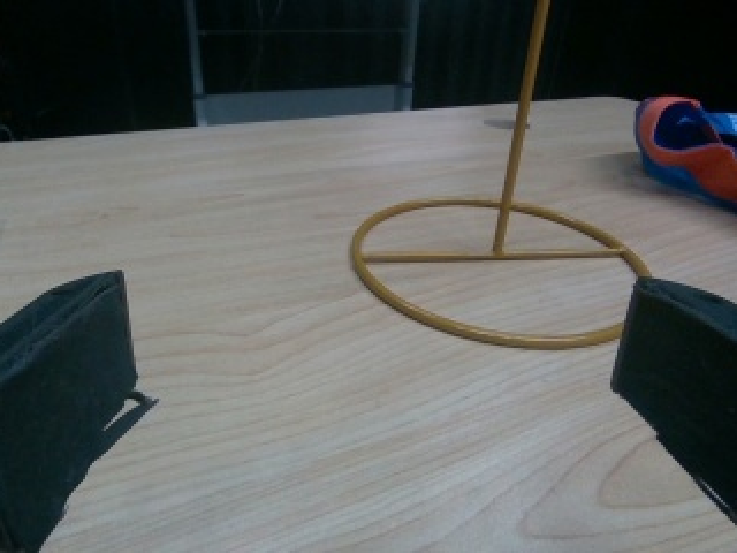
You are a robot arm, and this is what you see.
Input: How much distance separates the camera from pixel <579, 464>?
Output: 16.8 centimeters
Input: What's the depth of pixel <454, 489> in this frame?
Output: 15.7 centimeters
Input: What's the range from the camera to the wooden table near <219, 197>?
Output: 34.8 centimeters
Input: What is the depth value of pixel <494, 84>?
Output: 250.5 centimeters
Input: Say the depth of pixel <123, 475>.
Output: 15.1 centimeters
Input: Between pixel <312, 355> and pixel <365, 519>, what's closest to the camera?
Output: pixel <365, 519>
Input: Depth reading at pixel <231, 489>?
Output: 15.0 centimeters
